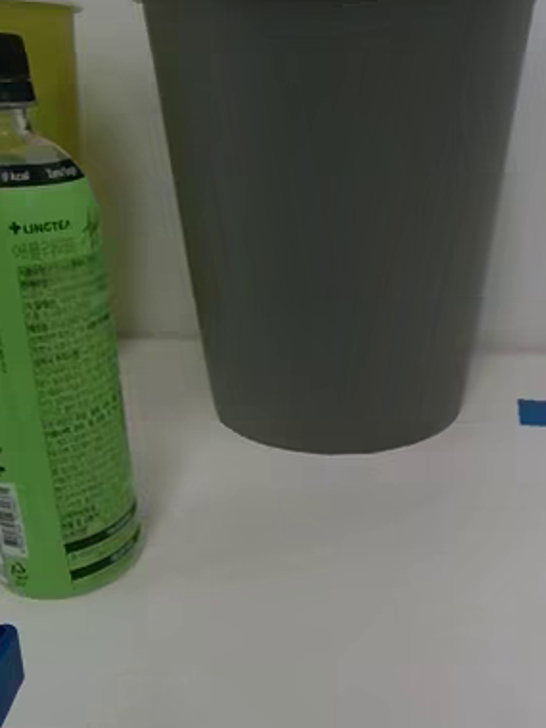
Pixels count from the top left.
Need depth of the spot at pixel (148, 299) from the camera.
The estimated depth of the spot at pixel (148, 299) from the camera is 599 millimetres.
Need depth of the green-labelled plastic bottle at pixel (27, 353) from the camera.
The estimated depth of the green-labelled plastic bottle at pixel (27, 353) from the camera is 264 millimetres.
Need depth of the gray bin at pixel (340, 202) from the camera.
The estimated depth of the gray bin at pixel (340, 202) from the camera is 356 millimetres.
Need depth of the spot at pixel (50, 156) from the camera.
The estimated depth of the spot at pixel (50, 156) from the camera is 261 millimetres.
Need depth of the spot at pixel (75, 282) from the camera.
The estimated depth of the spot at pixel (75, 282) from the camera is 267 millimetres.
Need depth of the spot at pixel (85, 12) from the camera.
The estimated depth of the spot at pixel (85, 12) from the camera is 523 millimetres.
